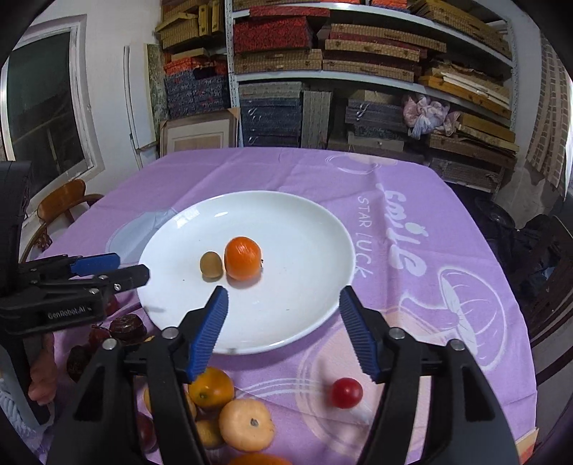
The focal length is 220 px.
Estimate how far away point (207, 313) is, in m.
0.09
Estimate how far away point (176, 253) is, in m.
0.27
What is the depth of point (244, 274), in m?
0.22
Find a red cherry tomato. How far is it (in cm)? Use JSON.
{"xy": [347, 393], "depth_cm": 13.0}
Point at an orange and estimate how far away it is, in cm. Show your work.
Position in the image: (243, 260)
Endpoints: (242, 236), (242, 280)
Size in pixels = 280 - 236 = 44 px
Actual size ≈ 4.6 cm
Distance from the camera = focal length × actual size / size in pixels = 220 × 4.6 / 44 = 23.0 cm
